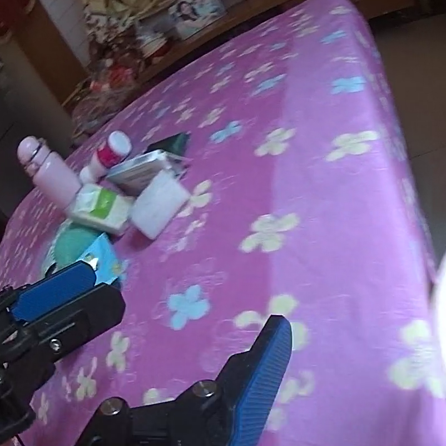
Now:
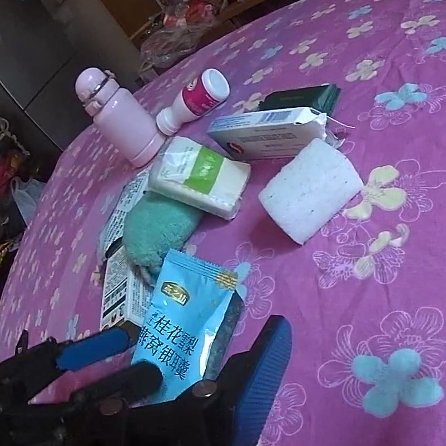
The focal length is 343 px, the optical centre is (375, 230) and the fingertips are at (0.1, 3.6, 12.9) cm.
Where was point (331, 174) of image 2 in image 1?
[164, 189]
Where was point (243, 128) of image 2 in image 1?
[124, 171]
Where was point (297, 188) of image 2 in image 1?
[146, 202]
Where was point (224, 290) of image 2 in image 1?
[113, 277]
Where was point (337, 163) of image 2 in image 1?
[168, 181]
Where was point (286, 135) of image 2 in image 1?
[148, 172]
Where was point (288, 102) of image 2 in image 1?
[154, 148]
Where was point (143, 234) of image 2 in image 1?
[66, 249]
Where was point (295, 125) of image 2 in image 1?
[149, 163]
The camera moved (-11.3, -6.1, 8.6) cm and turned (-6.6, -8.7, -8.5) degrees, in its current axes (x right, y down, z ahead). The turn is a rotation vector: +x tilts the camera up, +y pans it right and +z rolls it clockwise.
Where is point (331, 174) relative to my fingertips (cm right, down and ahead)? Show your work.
Match in image 1: (164, 189)
Lens distortion: too large to triangulate
Depth ≈ 19.9 cm
Right of the camera = (x - centre x) · depth / focal length = (331 - 375) · 19.9 / 343 = -2.6 cm
Down from the camera = (y - centre y) · depth / focal length = (174 - 230) · 19.9 / 343 = -3.2 cm
Offset = (right, down, depth) - fingertips = (-2.6, -3.2, 19.9) - (0.1, 3.6, 12.9) = (-2.7, -6.8, 7.0) cm
Between the fingers? no
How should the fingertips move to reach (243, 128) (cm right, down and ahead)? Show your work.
Match in image 1: (124, 171)
Lens distortion: too large to triangulate
Depth ≈ 24.0 cm
Right of the camera ≈ -10.1 cm
Down from the camera ≈ -7.8 cm
Offset = (right, down, depth) - fingertips = (-10.1, -7.8, 24.0) - (0.1, 3.6, 12.9) = (-10.2, -11.4, 11.1) cm
Between the fingers? no
